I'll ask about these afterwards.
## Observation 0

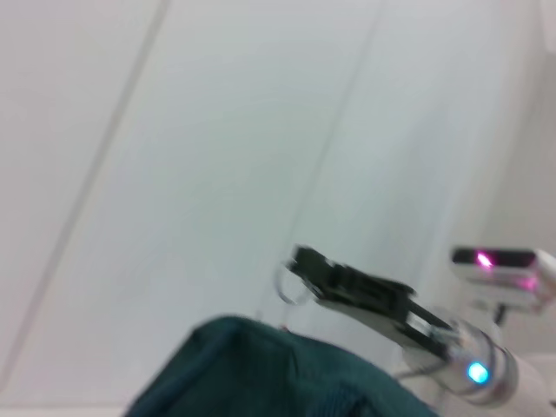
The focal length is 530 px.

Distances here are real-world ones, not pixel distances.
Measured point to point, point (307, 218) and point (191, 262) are 9.3 inches apart.
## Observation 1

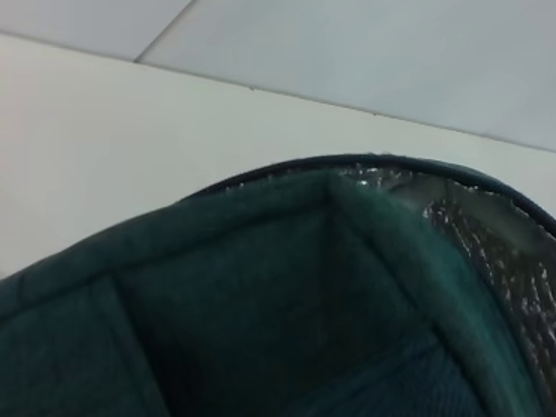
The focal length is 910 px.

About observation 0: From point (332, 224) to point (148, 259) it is 14.9 inches.
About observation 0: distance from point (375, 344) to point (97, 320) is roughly 30.0 inches
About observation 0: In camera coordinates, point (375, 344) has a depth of 46.1 inches.
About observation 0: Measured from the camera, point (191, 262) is 25.1 inches away.
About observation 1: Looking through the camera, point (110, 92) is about 18.2 inches away.
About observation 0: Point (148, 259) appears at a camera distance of 22.9 inches.
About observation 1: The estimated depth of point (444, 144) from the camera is 28.2 inches.
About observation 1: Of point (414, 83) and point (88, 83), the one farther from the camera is point (414, 83).
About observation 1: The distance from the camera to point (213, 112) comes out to 20.4 inches.
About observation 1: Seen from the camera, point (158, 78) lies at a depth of 19.6 inches.
